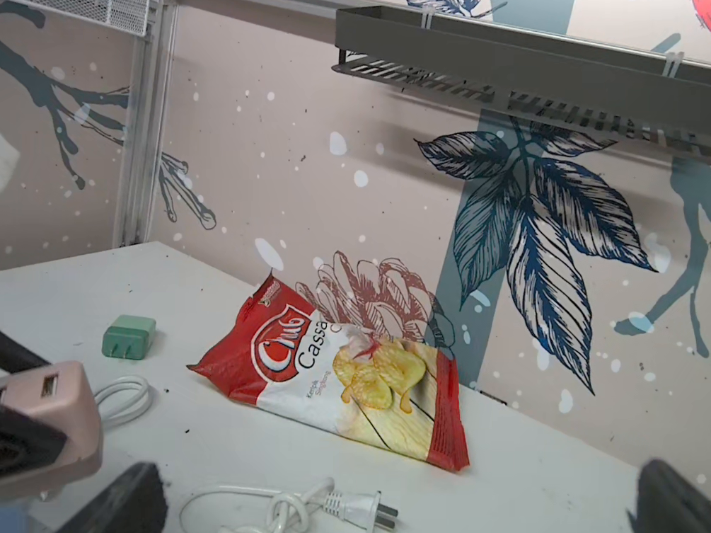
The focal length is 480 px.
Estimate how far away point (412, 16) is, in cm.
58.9
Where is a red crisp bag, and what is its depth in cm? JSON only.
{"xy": [295, 364], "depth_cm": 50.8}
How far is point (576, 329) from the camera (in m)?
0.606
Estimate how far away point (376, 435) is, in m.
0.469
